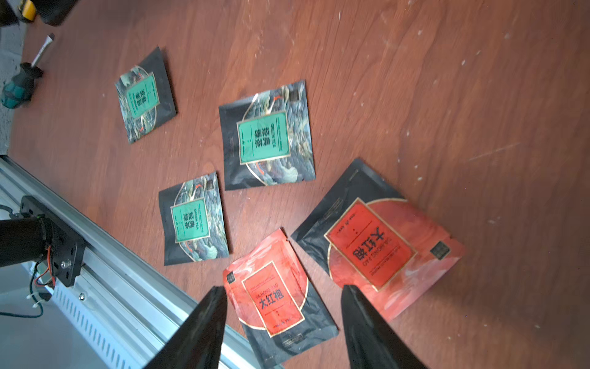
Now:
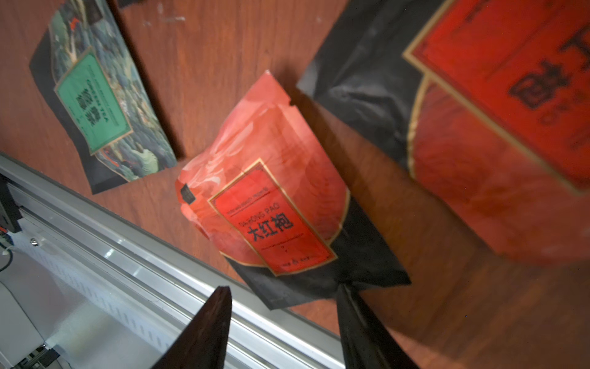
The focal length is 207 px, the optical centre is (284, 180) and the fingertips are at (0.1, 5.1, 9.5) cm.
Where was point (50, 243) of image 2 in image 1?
[96, 298]
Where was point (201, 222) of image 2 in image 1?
[233, 296]
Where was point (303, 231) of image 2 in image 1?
[288, 300]
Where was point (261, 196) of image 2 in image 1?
[269, 279]
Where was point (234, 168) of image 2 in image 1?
[259, 264]
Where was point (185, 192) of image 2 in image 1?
[230, 276]
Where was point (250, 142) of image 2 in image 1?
[269, 253]
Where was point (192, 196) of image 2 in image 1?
[233, 278]
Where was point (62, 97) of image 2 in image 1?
[173, 211]
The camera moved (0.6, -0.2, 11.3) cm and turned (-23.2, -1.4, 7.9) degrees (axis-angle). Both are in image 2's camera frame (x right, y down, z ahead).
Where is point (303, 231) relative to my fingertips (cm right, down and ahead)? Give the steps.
In image 1: (288, 300)
Lens distortion: small, but non-square pixels can throw off triangulation
Depth by eye ≈ 8.4 cm
Right of the camera ≈ 0.8 cm
Down from the camera ≈ 1.9 cm
Offset = (right, down, depth) − fingertips = (0.8, 1.9, 8.4) − (0.1, 5.1, 9.5) = (0.7, -3.2, -1.1) cm
Between the fingers? no
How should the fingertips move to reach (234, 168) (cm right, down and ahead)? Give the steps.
In image 1: (259, 264)
Lens distortion: small
With the camera's turn undone = (259, 264) rotated by (23.2, 1.4, -7.9) degrees = (271, 178)
Parallax in x = 271 − 234 = 37 px
Pixels from centre = 271 − 284 = -13 px
Depth = (focal length × move right − pixels from centre × move ahead) / parallax = (207 × 0.6 − (-13) × 11.3) / 37 = (124.2 − (-146.9)) / 37 = 271.1 / 37 = 7.3 cm
Right of the camera = (x − centre x) × depth / focal length = (234 − 284) × 7.3 / 207 = -1.8 cm
Down from the camera = (y − centre y) × depth / focal length = (168 − 180) × 7.3 / 207 = -0.4 cm
Offset = (right, down, depth) − fingertips = (-1.8, -0.4, 7.3) − (0.1, 5.1, 9.5) = (-1.9, -5.5, -2.2) cm
Between the fingers? no
